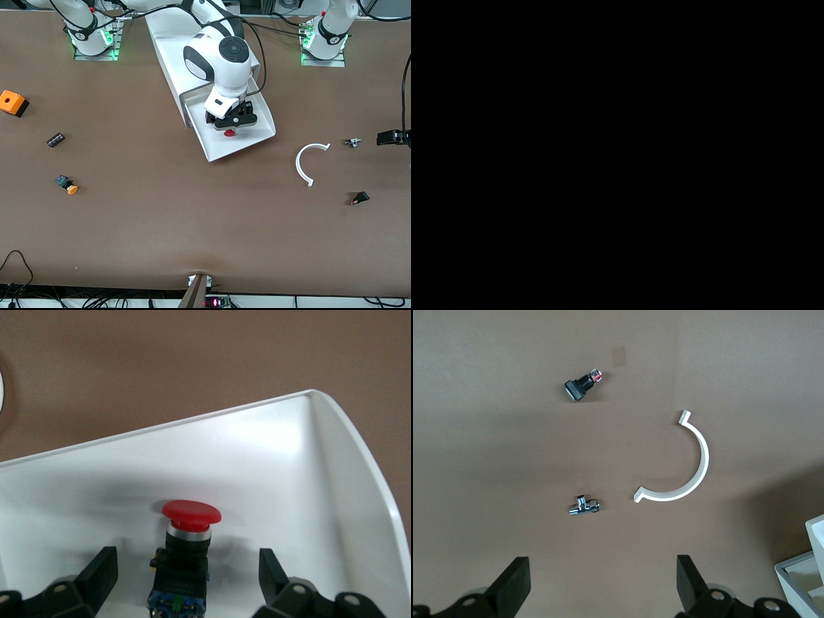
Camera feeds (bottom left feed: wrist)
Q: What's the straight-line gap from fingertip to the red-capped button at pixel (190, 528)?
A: 0.7 inches
